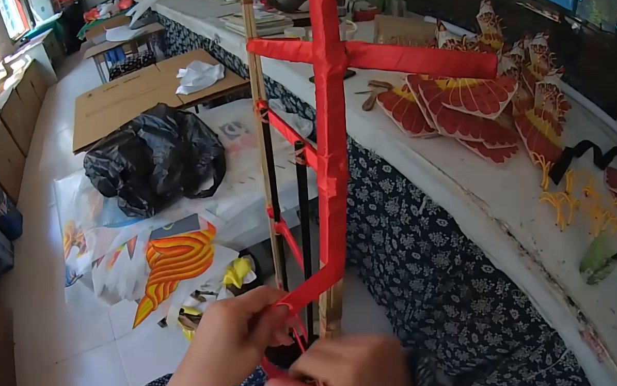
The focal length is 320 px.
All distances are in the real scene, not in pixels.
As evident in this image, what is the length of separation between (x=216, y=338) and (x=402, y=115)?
69.4 centimetres

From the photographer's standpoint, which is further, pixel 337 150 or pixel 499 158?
pixel 499 158

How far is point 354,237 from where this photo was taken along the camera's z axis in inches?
45.44

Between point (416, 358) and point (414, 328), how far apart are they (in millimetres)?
805

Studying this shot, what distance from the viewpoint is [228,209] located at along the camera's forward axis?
2.877 feet

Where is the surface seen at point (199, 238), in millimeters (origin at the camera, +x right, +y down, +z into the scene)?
(-301, 126, 841)

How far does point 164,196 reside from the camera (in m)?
0.854

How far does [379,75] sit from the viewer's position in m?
0.983

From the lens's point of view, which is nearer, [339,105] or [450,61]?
[450,61]

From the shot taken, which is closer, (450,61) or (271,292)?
(450,61)

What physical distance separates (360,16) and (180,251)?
147.1 centimetres

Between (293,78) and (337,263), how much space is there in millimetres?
844

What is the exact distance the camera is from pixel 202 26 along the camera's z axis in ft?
5.436

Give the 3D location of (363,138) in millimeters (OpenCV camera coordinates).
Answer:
(152, -149, 860)

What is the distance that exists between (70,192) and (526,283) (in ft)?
4.509

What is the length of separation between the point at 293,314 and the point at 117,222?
733 millimetres

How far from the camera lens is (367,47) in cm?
21.0

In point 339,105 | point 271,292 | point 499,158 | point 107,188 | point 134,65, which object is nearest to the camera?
point 339,105

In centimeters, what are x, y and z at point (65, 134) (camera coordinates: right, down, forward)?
(-312.8, -84.0, 324.6)

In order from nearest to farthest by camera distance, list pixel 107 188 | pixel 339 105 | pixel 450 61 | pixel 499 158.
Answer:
1. pixel 450 61
2. pixel 339 105
3. pixel 499 158
4. pixel 107 188

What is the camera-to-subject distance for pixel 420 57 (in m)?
0.198

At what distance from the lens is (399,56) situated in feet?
0.659

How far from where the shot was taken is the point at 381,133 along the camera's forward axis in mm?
803
